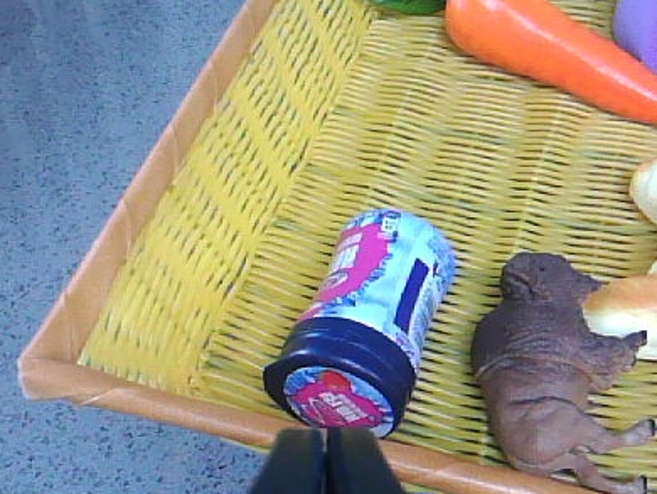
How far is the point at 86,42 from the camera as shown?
47.5 centimetres

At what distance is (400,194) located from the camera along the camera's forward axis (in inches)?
15.34

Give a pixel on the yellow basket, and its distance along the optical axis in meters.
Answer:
(177, 154), 0.310 meters

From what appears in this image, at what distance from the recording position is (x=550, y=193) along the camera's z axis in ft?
1.292

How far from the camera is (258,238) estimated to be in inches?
14.24

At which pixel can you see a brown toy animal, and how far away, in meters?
(556,368), 0.294 meters

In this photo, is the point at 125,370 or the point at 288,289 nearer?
the point at 125,370

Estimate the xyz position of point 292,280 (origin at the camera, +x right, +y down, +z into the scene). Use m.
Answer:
(-0.015, 0.014, 0.349)

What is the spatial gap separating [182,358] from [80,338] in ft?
0.180

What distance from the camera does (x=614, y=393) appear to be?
316 millimetres

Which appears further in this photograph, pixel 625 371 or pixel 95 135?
pixel 95 135

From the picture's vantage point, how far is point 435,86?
44.2 cm

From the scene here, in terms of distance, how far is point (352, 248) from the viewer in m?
0.308

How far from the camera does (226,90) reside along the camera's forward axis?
0.342 m

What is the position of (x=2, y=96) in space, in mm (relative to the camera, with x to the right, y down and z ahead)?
(-171, -78, 442)

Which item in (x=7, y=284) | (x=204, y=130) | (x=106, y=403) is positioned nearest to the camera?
(x=106, y=403)

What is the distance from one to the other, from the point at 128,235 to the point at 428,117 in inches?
7.80

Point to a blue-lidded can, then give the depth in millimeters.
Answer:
(363,326), 274 millimeters

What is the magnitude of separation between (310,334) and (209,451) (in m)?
0.070

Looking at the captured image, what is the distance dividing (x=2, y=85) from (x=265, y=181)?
6.88 inches
